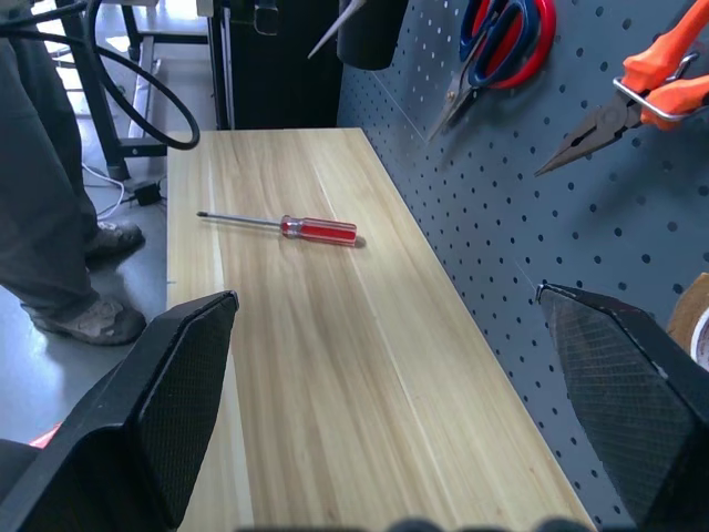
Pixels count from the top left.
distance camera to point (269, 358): 37.2 centimetres
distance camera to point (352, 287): 44.1 centimetres
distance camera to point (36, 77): 83.4 centimetres
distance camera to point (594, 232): 28.2 centimetres
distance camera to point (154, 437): 6.4 centimetres
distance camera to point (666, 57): 19.7 centimetres
